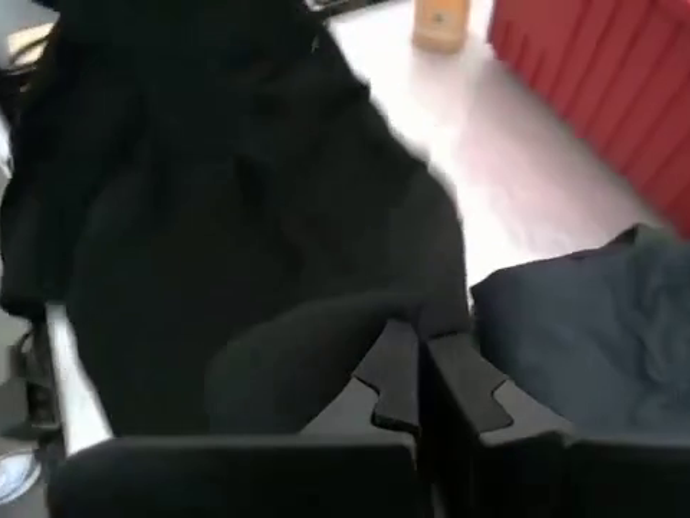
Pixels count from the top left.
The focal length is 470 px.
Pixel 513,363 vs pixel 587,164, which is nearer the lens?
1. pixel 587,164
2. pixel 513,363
2
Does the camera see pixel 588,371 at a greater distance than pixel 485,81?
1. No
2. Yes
1
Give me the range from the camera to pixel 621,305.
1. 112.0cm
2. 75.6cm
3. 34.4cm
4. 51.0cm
3
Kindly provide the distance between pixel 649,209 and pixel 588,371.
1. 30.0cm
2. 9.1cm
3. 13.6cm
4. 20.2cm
1
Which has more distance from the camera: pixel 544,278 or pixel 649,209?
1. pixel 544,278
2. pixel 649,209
2
